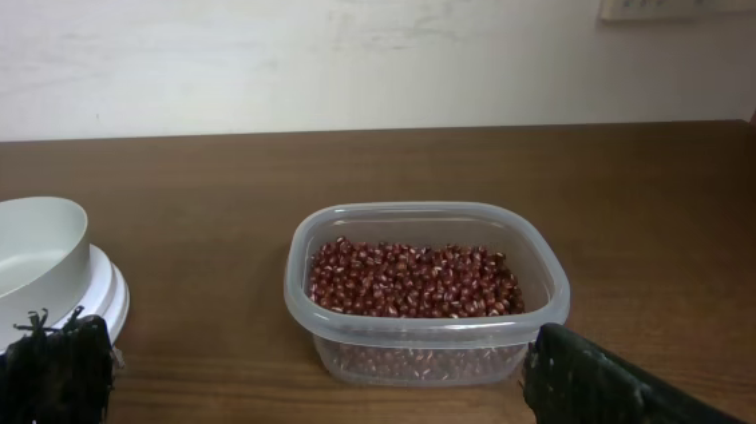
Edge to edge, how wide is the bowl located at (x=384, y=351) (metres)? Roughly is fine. 0.15 metres
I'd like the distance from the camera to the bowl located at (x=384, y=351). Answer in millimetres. 237 millimetres
